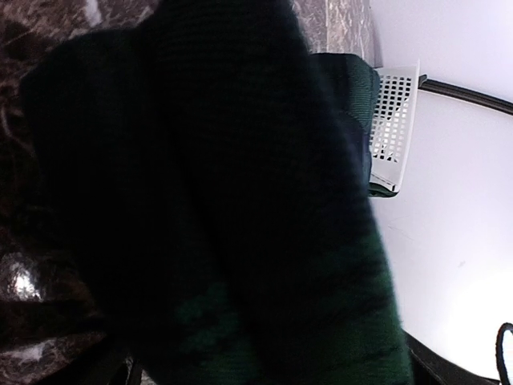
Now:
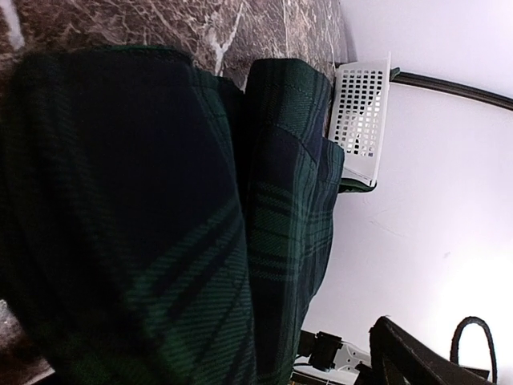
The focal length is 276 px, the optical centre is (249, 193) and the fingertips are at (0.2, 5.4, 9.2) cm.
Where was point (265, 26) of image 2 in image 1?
[311, 28]
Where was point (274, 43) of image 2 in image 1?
[318, 46]
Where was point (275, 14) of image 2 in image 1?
[319, 17]
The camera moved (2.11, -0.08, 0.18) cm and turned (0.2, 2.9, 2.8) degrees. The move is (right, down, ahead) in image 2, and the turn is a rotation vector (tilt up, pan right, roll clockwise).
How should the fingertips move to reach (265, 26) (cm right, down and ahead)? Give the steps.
Match in image 1: (311, 28)
Lens distortion: too large to triangulate
Depth ~ 19.0 cm
Right of the camera ~ 1.3 cm
Down from the camera ~ -13.2 cm
Offset = (right, down, depth) - fingertips = (1.3, -13.2, 19.0) - (0.2, 5.4, 9.2) = (1.1, -18.6, 9.8) cm
Between the fingers? no
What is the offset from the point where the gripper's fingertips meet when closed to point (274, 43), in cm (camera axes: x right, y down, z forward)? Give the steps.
Match in image 1: (318, 46)
Lens distortion: too large to triangulate
Depth ~ 21.1 cm
Right of the camera ~ 2.1 cm
Down from the camera ~ -12.8 cm
Offset = (right, down, depth) - fingertips = (2.1, -12.8, 21.1) - (0.2, 5.4, 9.2) = (1.9, -18.2, 11.9) cm
Between the fingers? no
